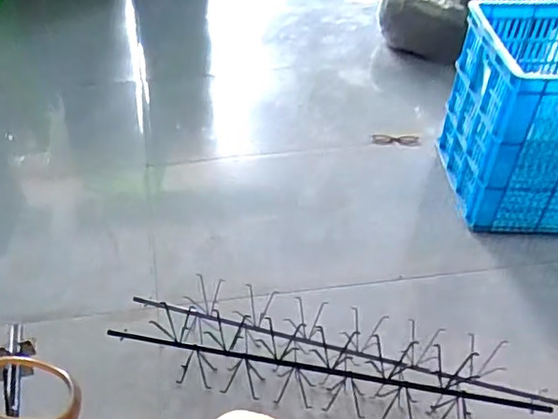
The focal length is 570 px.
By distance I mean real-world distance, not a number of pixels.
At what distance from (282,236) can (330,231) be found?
137 millimetres

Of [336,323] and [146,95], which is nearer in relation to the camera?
[336,323]

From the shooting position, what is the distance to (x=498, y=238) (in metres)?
1.385

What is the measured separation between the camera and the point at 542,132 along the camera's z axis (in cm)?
129.4

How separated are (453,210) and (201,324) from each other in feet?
2.446

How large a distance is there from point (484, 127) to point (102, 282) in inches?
35.96

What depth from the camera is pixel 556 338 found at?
124.1 centimetres

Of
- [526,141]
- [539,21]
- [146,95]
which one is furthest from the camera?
[146,95]

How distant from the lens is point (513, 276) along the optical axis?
50.87 inches

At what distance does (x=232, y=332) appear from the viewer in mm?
1001

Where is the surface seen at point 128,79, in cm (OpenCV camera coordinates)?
(-56.0, -46.7, 212.6)

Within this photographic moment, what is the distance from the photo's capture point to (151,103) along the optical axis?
230.2cm

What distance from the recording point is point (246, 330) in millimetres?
984

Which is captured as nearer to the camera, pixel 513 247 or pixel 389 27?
pixel 513 247

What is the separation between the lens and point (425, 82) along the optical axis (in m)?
2.378

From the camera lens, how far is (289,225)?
1341mm

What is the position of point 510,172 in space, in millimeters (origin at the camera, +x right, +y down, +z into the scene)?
(501, -71, 1332)

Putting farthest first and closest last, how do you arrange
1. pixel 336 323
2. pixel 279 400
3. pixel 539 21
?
pixel 539 21 > pixel 336 323 > pixel 279 400

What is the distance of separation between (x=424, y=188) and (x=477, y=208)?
16.0 cm

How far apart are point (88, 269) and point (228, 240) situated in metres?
0.317

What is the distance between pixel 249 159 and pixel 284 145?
107 millimetres

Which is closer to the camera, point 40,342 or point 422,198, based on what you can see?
point 40,342

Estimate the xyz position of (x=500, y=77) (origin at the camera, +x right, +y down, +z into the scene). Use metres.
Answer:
(0.477, -0.278, 1.363)
